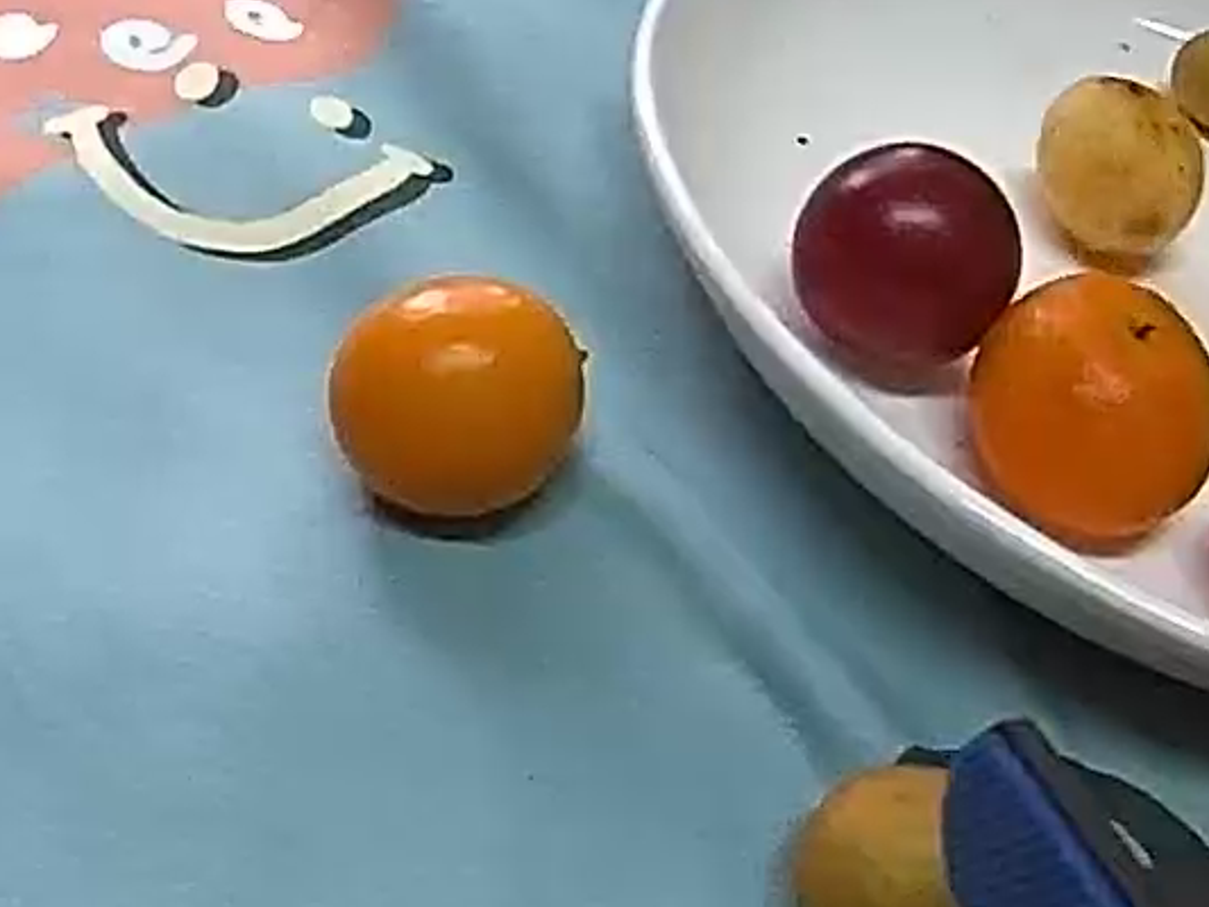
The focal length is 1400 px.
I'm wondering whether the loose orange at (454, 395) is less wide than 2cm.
No.
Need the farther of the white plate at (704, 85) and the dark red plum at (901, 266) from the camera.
The white plate.
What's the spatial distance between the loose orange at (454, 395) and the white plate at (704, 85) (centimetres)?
11.1cm.
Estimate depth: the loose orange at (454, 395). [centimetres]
20.4cm.
